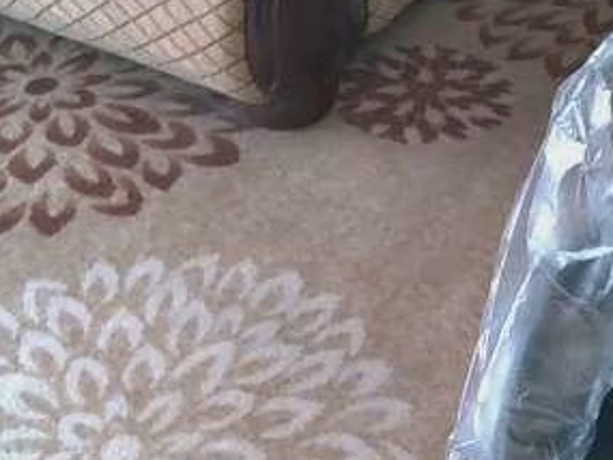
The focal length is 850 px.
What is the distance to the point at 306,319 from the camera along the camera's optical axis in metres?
0.755

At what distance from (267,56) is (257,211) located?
15.5 centimetres

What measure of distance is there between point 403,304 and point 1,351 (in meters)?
0.345

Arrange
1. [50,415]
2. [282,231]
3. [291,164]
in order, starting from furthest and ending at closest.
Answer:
[291,164]
[282,231]
[50,415]

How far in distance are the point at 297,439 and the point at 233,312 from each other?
153 mm

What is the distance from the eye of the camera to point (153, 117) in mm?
1015

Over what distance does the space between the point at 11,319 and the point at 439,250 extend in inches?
15.27

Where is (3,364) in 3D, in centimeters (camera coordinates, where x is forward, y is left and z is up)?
(75.2, 25.0, -11.4)

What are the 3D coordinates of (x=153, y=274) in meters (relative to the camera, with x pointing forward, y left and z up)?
(0.819, 0.138, -0.042)

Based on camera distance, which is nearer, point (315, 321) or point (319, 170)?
point (315, 321)

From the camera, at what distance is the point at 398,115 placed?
3.222ft

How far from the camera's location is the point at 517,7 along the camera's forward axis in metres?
1.156

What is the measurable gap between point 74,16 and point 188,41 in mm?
167

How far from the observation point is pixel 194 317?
77.0 centimetres

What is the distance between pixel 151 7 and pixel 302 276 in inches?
12.53

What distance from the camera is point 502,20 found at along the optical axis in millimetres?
1133

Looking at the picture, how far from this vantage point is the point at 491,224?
0.825 meters

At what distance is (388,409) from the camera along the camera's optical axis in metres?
0.671

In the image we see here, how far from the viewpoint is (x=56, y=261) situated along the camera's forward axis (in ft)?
2.769

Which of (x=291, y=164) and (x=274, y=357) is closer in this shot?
(x=274, y=357)

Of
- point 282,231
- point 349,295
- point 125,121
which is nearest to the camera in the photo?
point 349,295

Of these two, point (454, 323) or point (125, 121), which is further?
point (125, 121)

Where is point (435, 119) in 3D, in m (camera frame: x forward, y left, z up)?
(0.973, -0.149, 0.127)
